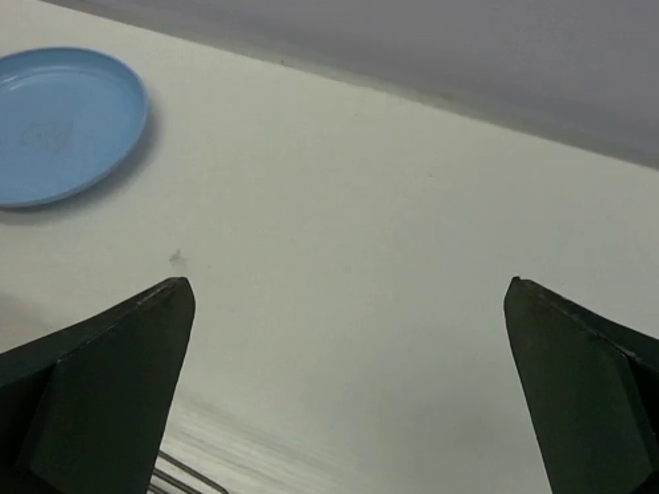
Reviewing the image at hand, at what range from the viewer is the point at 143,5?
24.39 inches

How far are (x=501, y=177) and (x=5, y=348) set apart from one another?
1.443 ft

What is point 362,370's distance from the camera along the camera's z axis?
0.393 meters

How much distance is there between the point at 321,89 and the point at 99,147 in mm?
229

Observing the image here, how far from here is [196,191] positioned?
1.561ft

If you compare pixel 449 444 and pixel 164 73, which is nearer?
pixel 449 444

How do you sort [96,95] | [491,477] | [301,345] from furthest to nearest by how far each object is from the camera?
1. [96,95]
2. [301,345]
3. [491,477]

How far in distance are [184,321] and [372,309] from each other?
0.284 m

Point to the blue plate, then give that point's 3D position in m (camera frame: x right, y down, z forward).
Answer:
(39, 123), at (-0.281, -0.120, 0.507)

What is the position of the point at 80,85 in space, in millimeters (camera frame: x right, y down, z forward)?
(-254, -165, 532)

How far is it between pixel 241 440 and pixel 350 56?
416mm

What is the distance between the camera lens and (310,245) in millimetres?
449

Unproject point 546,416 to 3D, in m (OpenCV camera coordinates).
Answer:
(0.049, 0.038, 0.118)

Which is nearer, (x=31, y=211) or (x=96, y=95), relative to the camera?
(x=31, y=211)

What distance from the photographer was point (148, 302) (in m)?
0.124

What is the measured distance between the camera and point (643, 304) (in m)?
0.430

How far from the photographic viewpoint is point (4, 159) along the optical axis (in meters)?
0.481

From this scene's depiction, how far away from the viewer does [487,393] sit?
387mm
